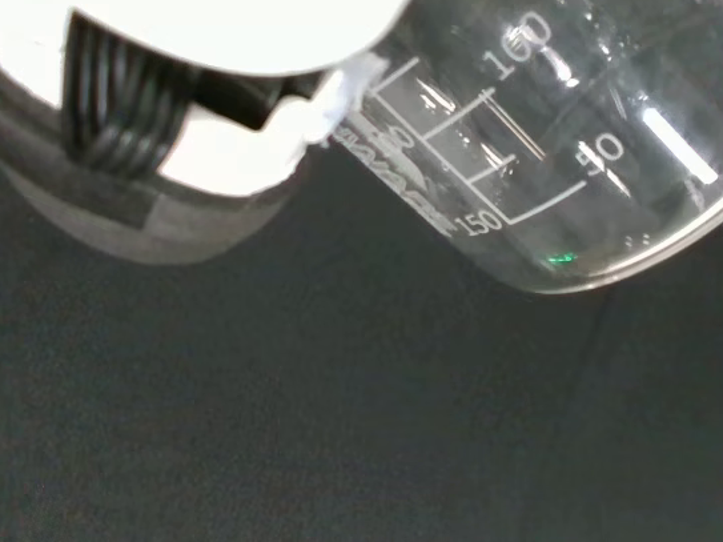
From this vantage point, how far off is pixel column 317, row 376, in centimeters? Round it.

Pixel column 317, row 376 sits about 29 cm away.

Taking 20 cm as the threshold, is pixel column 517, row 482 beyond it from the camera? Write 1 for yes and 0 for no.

1

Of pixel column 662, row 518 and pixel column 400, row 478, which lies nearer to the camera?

Pixel column 400, row 478 is the nearer one.

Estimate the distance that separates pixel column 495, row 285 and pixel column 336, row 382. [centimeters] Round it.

Approximately 8 cm.

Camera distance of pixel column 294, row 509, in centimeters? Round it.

Estimated at 29 cm.

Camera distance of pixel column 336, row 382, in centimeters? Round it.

Maybe 29 cm.

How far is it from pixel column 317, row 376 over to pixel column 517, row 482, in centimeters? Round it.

Approximately 11 cm.

